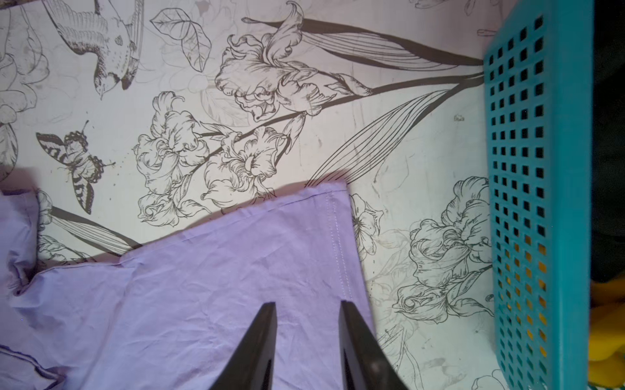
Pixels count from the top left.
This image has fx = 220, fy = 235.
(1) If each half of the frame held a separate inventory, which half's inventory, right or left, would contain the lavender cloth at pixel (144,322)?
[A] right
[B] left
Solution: [B] left
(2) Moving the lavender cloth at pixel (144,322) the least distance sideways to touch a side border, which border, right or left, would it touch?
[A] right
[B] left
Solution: [B] left
